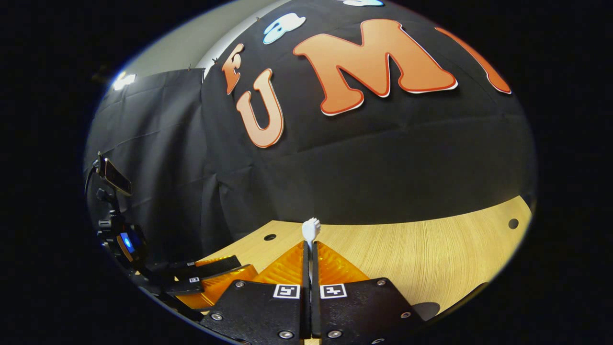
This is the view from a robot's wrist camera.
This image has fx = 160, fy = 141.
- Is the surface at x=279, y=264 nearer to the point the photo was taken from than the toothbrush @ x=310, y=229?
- yes
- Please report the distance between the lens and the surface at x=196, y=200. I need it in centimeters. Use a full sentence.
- Looking through the camera, the surface at x=196, y=200 is about 65.5 centimeters away.
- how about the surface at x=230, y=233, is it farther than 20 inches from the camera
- yes
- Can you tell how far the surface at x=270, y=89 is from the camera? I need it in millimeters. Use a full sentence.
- From where the picture was taken, the surface at x=270, y=89 is about 423 millimeters away.
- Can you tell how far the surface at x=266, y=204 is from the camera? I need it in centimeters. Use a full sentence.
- The range from the camera to the surface at x=266, y=204 is 67.3 centimeters.
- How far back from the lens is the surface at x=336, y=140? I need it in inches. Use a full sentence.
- In camera coordinates, the surface at x=336, y=140 has a depth of 14.8 inches.
